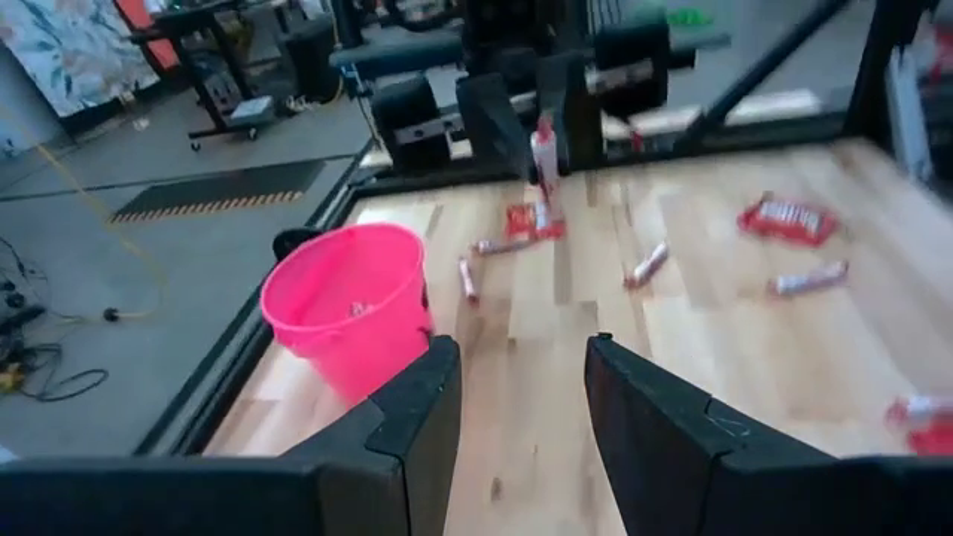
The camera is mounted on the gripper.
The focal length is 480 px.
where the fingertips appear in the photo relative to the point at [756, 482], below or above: above
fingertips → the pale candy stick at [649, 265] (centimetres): 43.6
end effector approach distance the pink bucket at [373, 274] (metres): 0.369
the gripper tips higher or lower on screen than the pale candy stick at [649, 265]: lower
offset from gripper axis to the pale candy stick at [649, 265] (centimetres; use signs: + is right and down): (16.7, 11.2)
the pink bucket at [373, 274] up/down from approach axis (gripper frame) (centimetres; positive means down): 11.6
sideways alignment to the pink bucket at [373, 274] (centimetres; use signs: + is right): -12.2
